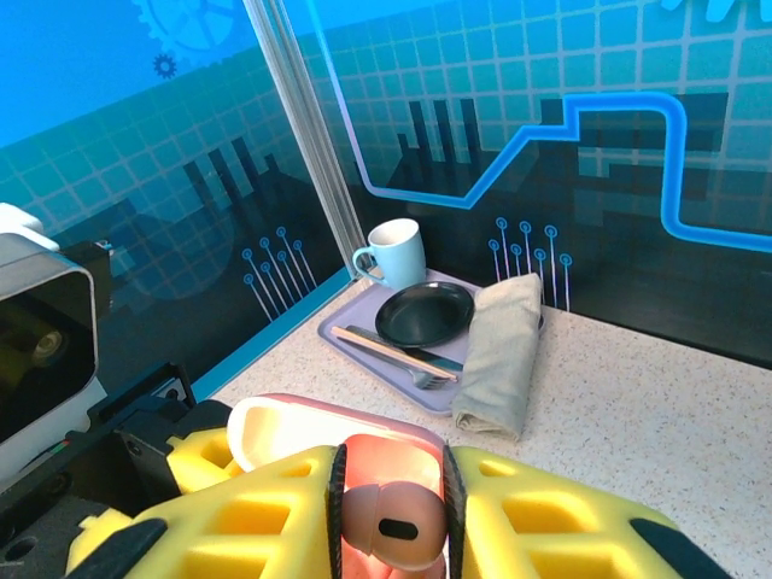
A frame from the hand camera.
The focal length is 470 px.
How far is the black plate near column 430, row 313 located from the cloth near column 491, row 398 (centimeters)? Leave out the unit.
Answer: 22
Edge to edge, how wide is the cloth near column 491, row 398 (centimeters)? Leave out the unit.
Answer: 9
Which would the camera see as farther away: the cloth near column 491, row 398 or the black plate near column 430, row 313?
Answer: black plate
the black plate near column 430, row 313, width
Answer in centimeters. Leave out the unit.
Answer: 15
What's the distance from my viewpoint to the purple tray near column 360, row 310 (centimeters)? Leave out the unit.
Answer: 78
